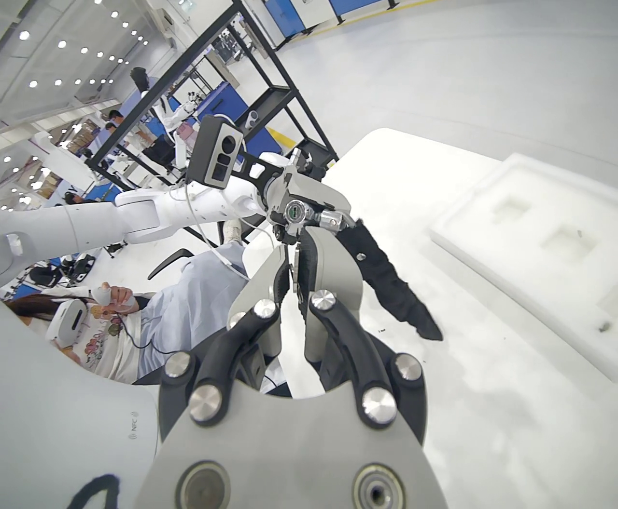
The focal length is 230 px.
From the lens, point 285,314 is about 53.6 centimetres away.
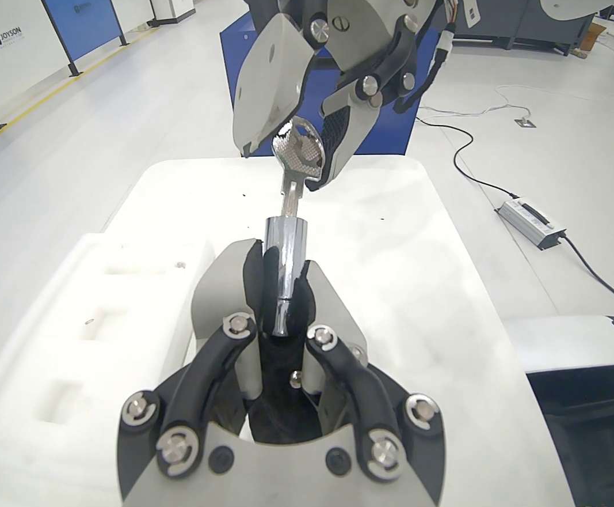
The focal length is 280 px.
From the lens, the chrome lock cylinder located at 286,257 is about 11.5 centimetres away.
